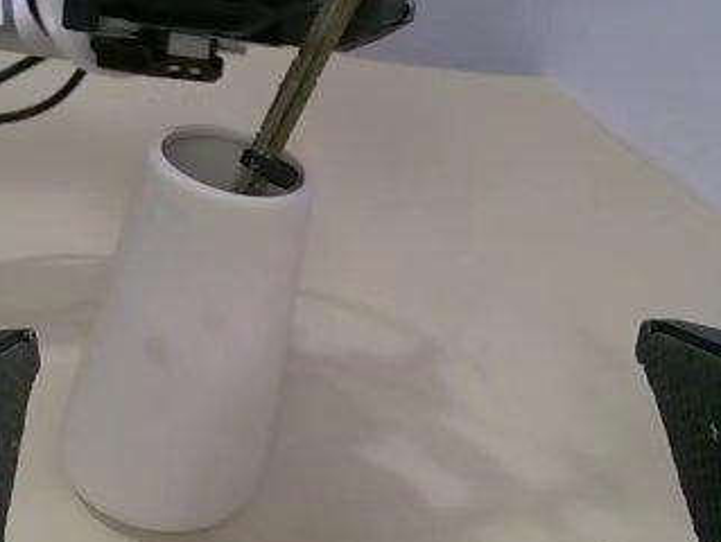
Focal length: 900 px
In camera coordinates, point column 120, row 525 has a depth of 32.0 cm.
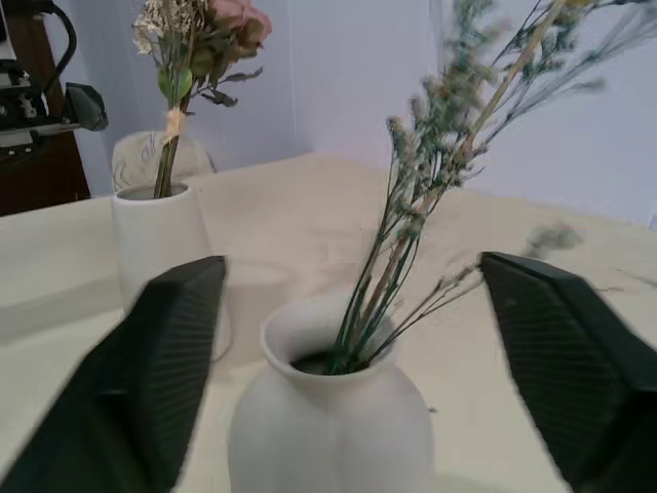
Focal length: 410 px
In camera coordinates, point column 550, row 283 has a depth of 7.4 cm.
